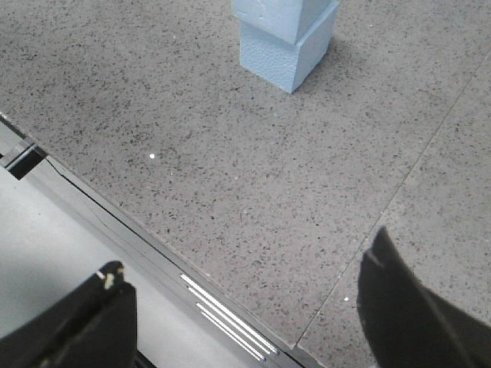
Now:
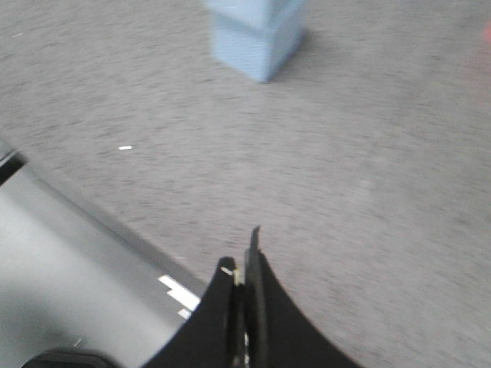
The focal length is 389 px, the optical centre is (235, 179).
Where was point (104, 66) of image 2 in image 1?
[129, 70]
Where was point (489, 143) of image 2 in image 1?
out of view
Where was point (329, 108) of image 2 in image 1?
[359, 123]
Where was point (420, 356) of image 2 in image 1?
out of view
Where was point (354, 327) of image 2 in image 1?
hidden
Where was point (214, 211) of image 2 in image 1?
[240, 227]
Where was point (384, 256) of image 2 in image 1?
hidden
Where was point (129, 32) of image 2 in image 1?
[155, 35]
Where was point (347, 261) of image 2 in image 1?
hidden
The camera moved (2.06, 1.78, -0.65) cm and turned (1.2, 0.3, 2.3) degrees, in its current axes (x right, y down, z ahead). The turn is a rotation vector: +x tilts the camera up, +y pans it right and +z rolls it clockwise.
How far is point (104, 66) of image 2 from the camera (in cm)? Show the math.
In image 1: (129, 70)
Lens distortion: small
With the camera's turn undone = (129, 70) rotated by (-1.2, -0.3, -2.3) degrees = (123, 83)
Shift in x = 123 - 104 = 19 px
Pixels from centre = 123 - 235 = -112 px
Depth = (focal length × move right - pixels from centre × move ahead) / shift = (389 × 2.06 - (-112) × (-0.65)) / 19 = (801.34 - 72.8) / 19 = 728.54 / 19 = 38.3 cm
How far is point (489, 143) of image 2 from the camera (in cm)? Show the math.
In image 1: out of view, so can't triangulate
Depth ≈ 34.0 cm
